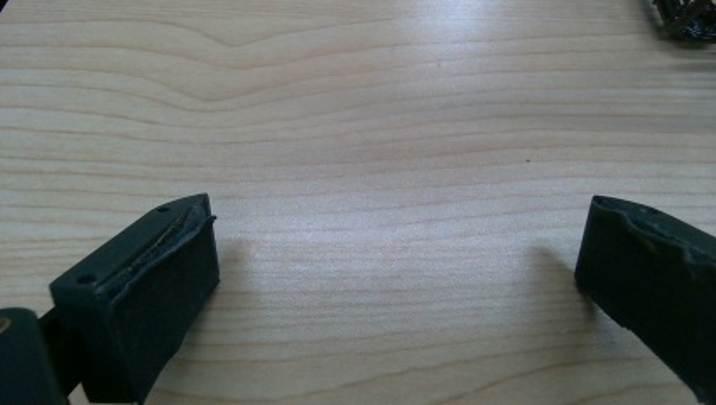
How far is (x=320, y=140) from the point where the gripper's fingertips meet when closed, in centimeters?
3.0

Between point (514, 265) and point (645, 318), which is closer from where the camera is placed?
point (645, 318)

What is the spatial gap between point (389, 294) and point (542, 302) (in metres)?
0.039

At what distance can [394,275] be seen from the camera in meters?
0.096

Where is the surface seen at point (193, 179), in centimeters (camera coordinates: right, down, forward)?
(-4.9, -0.7, 10.8)

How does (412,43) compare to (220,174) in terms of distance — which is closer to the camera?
(220,174)

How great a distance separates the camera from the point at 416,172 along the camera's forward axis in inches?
4.29

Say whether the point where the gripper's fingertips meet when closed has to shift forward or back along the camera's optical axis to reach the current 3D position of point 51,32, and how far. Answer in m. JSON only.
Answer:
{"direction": "forward", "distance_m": 0.022}

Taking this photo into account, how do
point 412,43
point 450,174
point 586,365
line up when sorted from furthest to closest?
point 412,43 > point 450,174 > point 586,365

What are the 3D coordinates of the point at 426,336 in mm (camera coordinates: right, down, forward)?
(17, 33, 90)

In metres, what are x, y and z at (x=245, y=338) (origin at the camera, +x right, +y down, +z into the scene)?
(-0.028, 0.034, 0.090)

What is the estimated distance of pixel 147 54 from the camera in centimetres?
12.9

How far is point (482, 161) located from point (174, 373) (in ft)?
0.328

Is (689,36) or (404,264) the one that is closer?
(404,264)

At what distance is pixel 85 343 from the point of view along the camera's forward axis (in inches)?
2.19

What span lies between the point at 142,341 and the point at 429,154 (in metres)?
0.086

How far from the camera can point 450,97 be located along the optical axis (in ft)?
0.394

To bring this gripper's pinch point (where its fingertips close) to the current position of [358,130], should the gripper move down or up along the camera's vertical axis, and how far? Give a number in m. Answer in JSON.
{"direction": "up", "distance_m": 0.025}

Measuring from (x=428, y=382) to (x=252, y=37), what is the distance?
12.4cm

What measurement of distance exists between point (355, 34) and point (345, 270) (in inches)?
3.39

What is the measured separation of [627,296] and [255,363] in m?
0.081

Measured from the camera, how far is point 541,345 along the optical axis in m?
0.089

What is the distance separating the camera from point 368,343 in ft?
0.294

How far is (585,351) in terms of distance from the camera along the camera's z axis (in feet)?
0.290

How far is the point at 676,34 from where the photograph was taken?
13.0cm

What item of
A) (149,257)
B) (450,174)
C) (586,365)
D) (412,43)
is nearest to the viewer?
(149,257)

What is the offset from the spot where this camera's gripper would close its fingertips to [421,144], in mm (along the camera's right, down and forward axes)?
(10, -20, 1)
